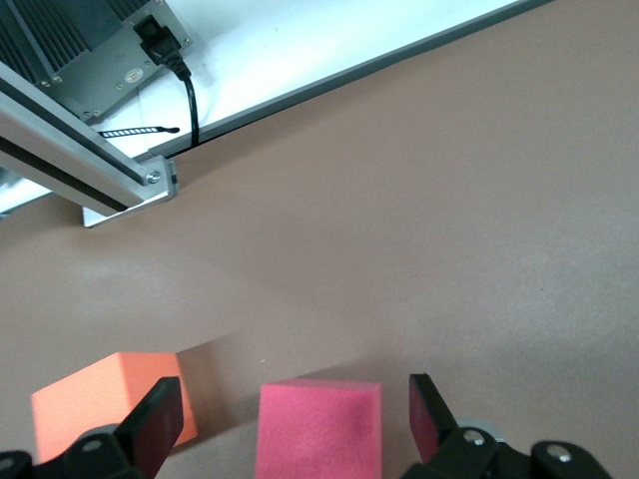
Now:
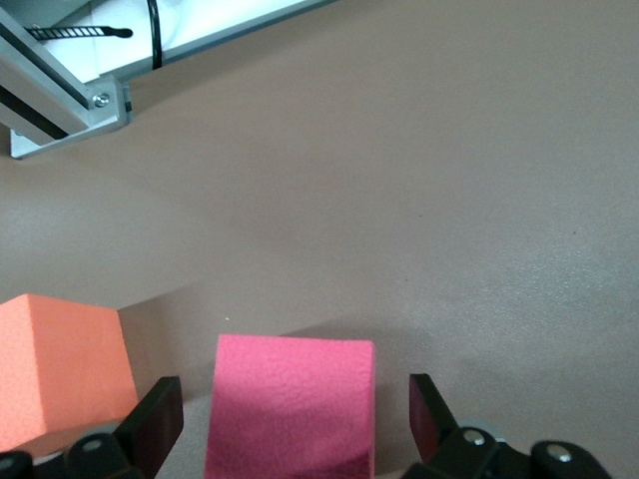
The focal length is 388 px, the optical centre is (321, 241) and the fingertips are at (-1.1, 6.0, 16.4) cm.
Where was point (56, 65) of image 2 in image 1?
[114, 151]
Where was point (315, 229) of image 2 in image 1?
[331, 285]
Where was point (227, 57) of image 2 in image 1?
[254, 135]
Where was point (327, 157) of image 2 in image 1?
[339, 223]
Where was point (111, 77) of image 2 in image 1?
[160, 157]
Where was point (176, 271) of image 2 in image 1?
[220, 322]
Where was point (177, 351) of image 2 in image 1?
[224, 387]
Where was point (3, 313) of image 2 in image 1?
[103, 368]
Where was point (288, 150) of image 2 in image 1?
[306, 218]
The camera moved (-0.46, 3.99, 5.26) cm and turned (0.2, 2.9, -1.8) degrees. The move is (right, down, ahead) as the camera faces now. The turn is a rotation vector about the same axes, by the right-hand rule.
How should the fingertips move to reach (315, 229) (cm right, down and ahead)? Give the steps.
In image 1: (331, 285)
Lens distortion: small
With the camera's turn undone = (331, 285) rotated by (-0.2, -2.9, 1.8) degrees = (310, 286)
Parallax in y = 286 − 229 = 57 px
Pixels from centre = 286 − 241 = 45 px
Depth = (focal length × move down − pixels from centre × move ahead) ÷ parallax = (388 × 3.99 − 45 × 5.26) ÷ 57 = (1548.12 − 236.7) ÷ 57 = 1311.42 ÷ 57 = 23.0 cm
Right of the camera = (x − centre x) × depth ÷ focal length = (315 − 321) × 23.0 ÷ 388 = -0.4 cm
Down from the camera = (y − centre y) × depth ÷ focal length = (229 − 241) × 23.0 ÷ 388 = -0.7 cm
From the fingertips = (right, down, depth) − fingertips = (-0.4, -0.7, 23.0) − (-1.1, 6.0, 16.4) = (0.7, -6.7, 6.6) cm
Between the fingers? no
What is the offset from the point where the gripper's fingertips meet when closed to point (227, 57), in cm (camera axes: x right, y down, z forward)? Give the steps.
In image 1: (254, 135)
Lens distortion: small
With the camera's turn undone = (254, 135) rotated by (-0.2, -2.9, 1.8) degrees = (237, 133)
Parallax in y = 133 − 57 = 76 px
Pixels from centre = 133 − 241 = -108 px
Depth = (focal length × move down − pixels from centre × move ahead) ÷ parallax = (388 × 3.99 − (-108) × 5.26) ÷ 76 = (1548.12 − (-568.08)) ÷ 76 = 2116.2 ÷ 76 = 27.8 cm
Right of the camera ≈ -6.9 cm
Down from the camera ≈ -13.4 cm
From the fingertips = (right, down, depth) − fingertips = (-6.9, -13.4, 27.8) − (-1.1, 6.0, 16.4) = (-5.8, -19.4, 11.4) cm
Between the fingers? no
